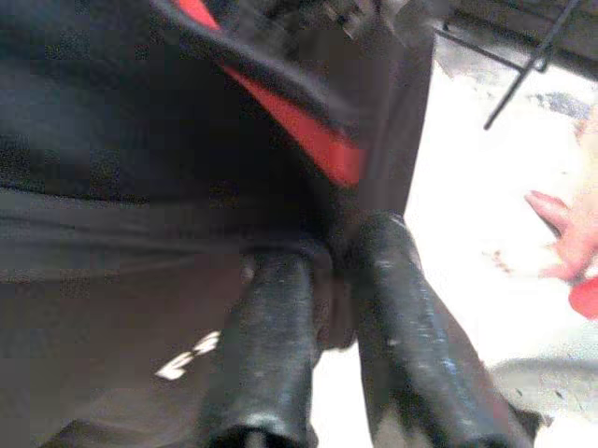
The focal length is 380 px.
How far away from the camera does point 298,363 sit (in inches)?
2.33

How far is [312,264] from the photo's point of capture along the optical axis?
87 millimetres

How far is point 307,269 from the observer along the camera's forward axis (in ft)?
0.27

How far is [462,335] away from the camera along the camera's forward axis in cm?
6.1

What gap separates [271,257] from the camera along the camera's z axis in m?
0.08

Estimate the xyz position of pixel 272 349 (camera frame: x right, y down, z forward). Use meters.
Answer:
(-0.004, 0.019, 0.059)

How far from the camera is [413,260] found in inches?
2.98

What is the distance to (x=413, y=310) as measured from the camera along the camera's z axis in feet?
0.20

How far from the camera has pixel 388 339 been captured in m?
0.06

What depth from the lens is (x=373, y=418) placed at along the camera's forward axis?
64 millimetres
